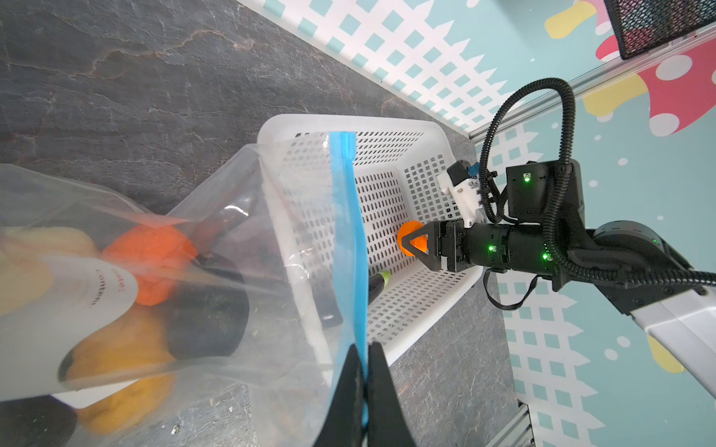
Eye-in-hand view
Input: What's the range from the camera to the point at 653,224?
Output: around 51.9 cm
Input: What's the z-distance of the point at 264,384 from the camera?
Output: around 26.9 cm
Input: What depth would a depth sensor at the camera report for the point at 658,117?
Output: around 52.9 cm
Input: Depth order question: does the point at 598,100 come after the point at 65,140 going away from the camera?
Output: yes
